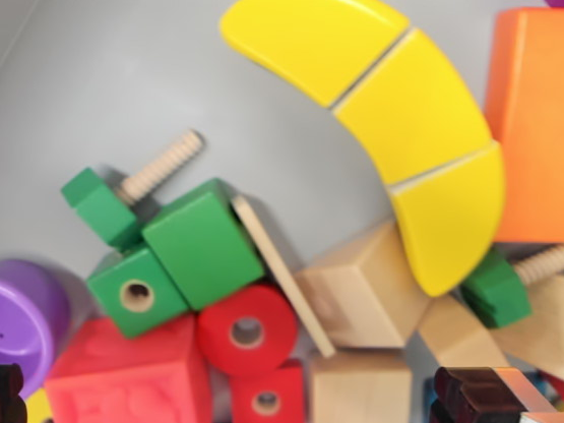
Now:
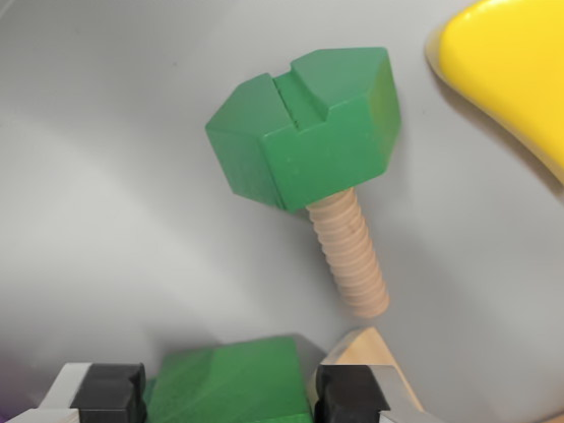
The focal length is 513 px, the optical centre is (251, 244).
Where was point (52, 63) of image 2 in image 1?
[40, 69]
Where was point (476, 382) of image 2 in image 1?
[304, 221]
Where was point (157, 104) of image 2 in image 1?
[96, 83]
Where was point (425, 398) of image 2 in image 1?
[277, 234]
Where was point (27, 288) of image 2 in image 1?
[44, 194]
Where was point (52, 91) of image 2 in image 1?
[42, 84]
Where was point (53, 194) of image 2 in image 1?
[50, 140]
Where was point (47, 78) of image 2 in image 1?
[38, 77]
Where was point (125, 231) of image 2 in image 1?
[91, 155]
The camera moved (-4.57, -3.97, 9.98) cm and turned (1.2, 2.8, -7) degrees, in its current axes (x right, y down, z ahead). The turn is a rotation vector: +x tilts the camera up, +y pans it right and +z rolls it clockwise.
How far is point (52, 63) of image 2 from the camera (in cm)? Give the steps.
Same point in image 1: (40, 69)
Lens distortion: small
With the camera's turn undone = (40, 69) rotated by (-1.2, -2.8, 7) degrees = (35, 51)
Shift in x = 35 - 52 = -17 px
Pixels from centre = 35 - 251 = -216 px
Depth = (focal length · move right - pixels from centre · move ahead) / shift = (513 · (-4.57) - (-216) · 9.98) / (-17) = (-2344.41 - (-2155.68)) / (-17) = -188.73 / (-17) = 11.1 cm
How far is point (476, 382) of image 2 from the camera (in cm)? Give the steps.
Same point in image 1: (304, 221)
Lens distortion: small
With the camera's turn undone = (304, 221) rotated by (-1.2, -2.8, 7) degrees = (281, 237)
Shift in x = 281 - 476 = -195 px
Pixels from centre = 281 - 251 = 30 px
Depth = (focal length · move right - pixels from centre · move ahead) / shift = (513 · (-4.57) - 30 · 9.98) / (-195) = (-2344.41 - 299.4) / (-195) = -2643.81 / (-195) = 13.6 cm
